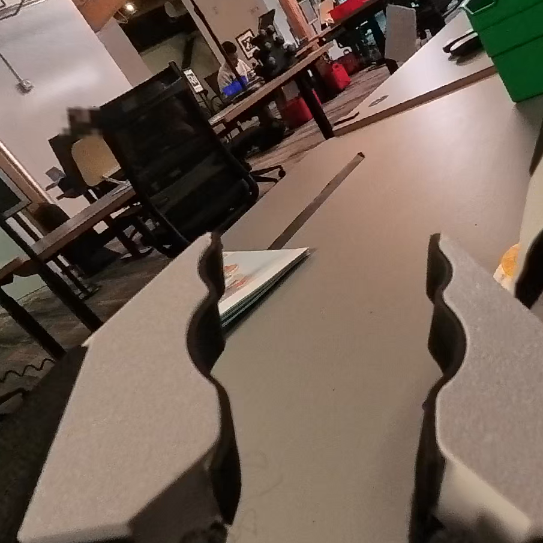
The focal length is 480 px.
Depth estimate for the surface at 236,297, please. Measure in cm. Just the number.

39.8

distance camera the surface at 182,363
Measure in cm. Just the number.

8.9

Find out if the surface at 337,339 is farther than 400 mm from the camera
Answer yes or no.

No.

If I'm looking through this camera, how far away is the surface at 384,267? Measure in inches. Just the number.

12.8

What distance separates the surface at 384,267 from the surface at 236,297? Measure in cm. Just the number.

12.9

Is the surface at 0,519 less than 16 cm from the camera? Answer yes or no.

Yes.

